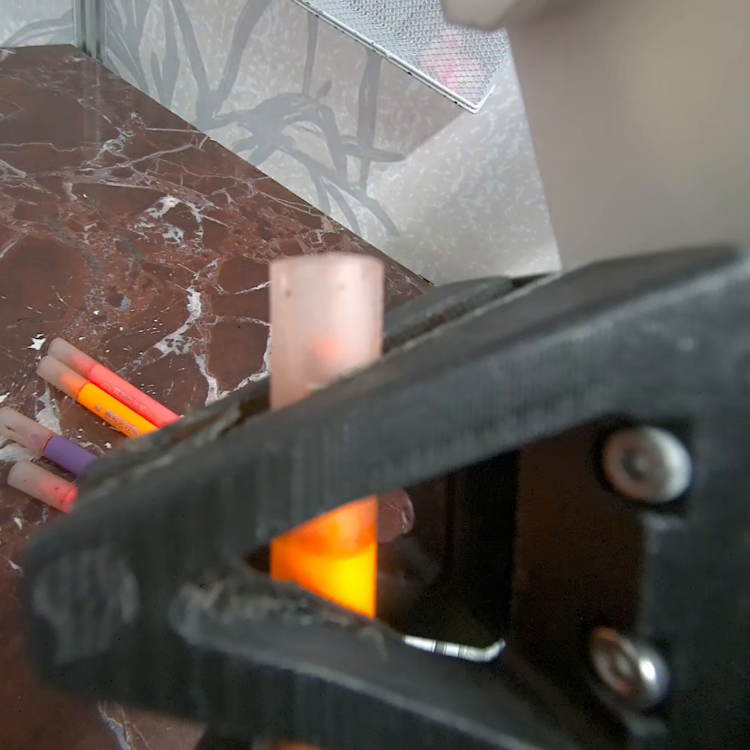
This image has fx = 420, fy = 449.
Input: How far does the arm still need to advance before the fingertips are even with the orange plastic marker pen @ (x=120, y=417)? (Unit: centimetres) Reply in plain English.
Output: The fingertips would draw even with the orange plastic marker pen @ (x=120, y=417) after a forward move of 19.1 cm.
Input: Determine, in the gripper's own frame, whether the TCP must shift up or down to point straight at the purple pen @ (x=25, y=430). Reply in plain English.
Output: In the tool frame, the vertical direction toward the purple pen @ (x=25, y=430) is down.
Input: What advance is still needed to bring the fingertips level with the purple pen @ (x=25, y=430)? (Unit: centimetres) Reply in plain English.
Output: Only counting the approach direction, the purple pen @ (x=25, y=430) is forward of the fingertip plane by 16.4 cm.
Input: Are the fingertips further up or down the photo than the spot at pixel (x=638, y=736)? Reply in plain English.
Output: In the photo, the fingertips appear further up.
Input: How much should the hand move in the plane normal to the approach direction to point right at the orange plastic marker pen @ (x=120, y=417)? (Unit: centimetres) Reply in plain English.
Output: Aligning the claw with the orange plastic marker pen @ (x=120, y=417) in the gripper's frame takes 13.7 cm left and 7.1 cm down.
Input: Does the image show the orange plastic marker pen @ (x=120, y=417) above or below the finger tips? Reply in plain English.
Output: The orange plastic marker pen @ (x=120, y=417) appears above the finger tips in the image.
